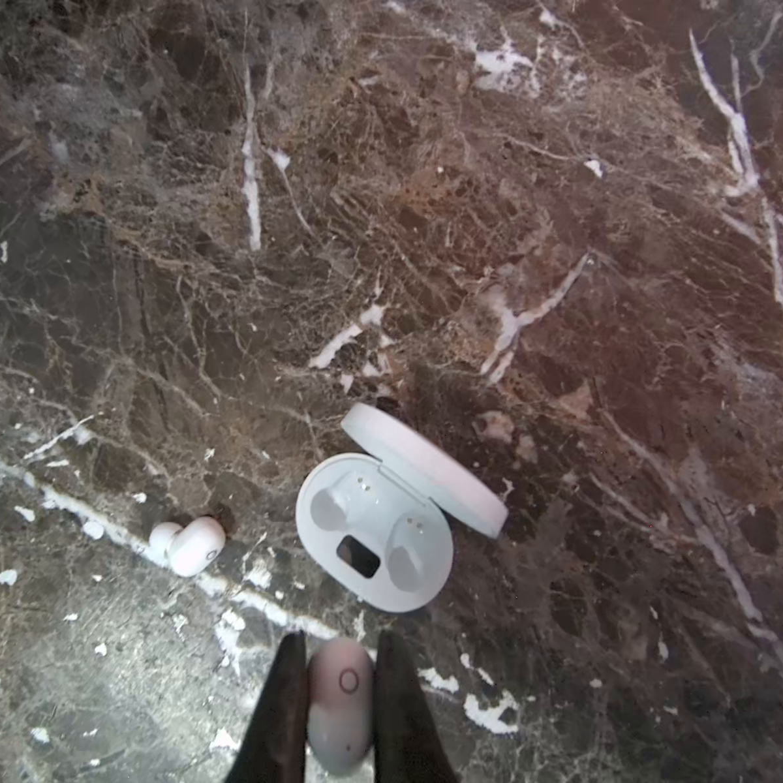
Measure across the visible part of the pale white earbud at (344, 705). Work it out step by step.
Actual span ≈ 1.0 cm
Opposite edges: (309, 705), (371, 706)
Span in pixels = √((371 - 309)² + (706 - 705)²) = 62 px
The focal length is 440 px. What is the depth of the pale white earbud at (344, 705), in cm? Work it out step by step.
Distance = focal length × actual span / span in pixels = 440 × 1.0 / 62 = 7.1 cm
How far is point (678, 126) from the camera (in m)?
0.20
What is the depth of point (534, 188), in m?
0.20
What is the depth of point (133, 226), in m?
0.19
